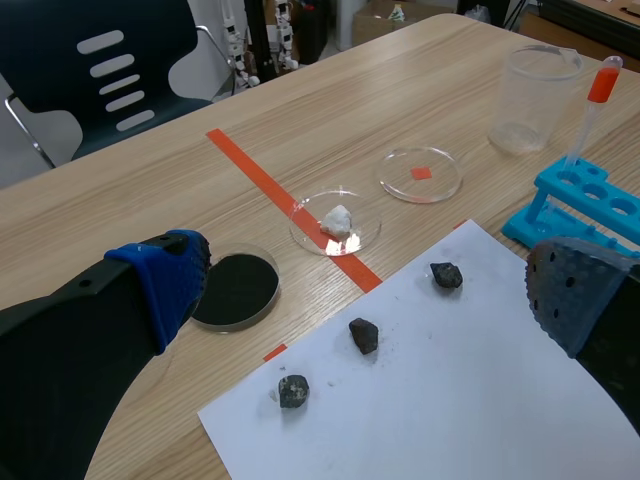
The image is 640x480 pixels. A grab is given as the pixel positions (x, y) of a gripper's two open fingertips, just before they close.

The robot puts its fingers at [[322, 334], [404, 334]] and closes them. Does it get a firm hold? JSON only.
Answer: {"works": true}

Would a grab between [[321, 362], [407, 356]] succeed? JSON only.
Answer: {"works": false, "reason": "slips"}

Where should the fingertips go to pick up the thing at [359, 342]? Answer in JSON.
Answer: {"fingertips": [[340, 345], [387, 329]]}

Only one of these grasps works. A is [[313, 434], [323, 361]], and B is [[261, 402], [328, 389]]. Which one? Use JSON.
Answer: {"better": "B", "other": "slips"}

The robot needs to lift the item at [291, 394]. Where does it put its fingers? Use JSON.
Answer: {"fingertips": [[264, 405], [323, 384]]}

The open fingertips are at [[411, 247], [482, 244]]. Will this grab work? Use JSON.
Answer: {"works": false, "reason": "misses"}

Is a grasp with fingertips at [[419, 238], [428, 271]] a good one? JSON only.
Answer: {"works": false, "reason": "finger_hits_object"}

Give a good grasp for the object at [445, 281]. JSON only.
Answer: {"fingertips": [[408, 263], [481, 298]]}

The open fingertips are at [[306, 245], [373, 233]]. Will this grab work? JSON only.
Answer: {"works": false, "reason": "slips"}

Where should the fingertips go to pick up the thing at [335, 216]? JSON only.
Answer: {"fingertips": [[310, 226], [360, 224]]}

